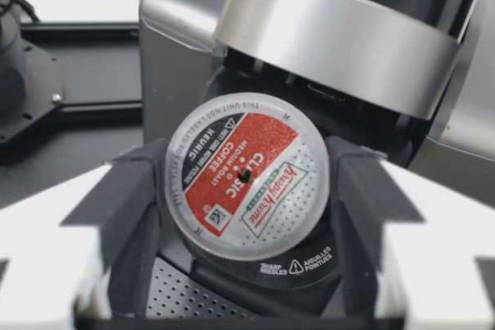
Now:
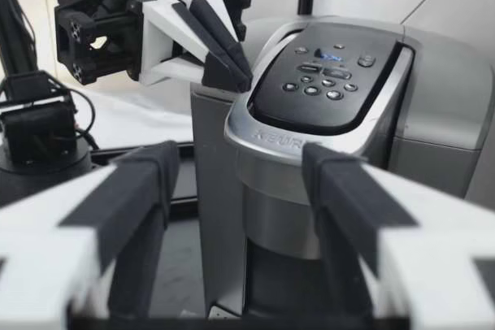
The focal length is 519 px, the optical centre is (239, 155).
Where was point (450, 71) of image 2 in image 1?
out of view
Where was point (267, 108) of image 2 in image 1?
hidden
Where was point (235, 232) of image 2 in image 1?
hidden
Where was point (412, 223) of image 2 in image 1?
on the gripper
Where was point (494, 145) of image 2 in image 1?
out of view
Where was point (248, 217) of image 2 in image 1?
hidden
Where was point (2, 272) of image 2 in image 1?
on the gripper
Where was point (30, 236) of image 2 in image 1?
on the gripper
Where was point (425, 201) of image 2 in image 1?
on the gripper
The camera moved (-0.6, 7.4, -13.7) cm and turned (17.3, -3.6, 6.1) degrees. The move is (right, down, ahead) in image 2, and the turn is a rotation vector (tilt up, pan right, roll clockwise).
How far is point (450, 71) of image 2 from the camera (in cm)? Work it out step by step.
In image 1: out of view, so can't triangulate
Depth: about 42.9 cm
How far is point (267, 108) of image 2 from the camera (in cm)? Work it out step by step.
In image 1: hidden, so can't triangulate
Depth: about 34.2 cm
